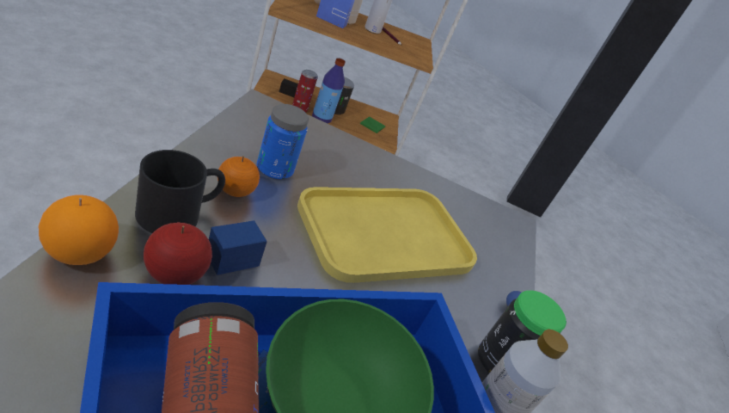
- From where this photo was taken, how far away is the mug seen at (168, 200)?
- 0.677 m.
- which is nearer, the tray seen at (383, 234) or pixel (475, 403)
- Pixel (475, 403).
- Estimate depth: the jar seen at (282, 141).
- 0.839 m.
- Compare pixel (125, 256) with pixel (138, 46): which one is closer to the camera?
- Pixel (125, 256).
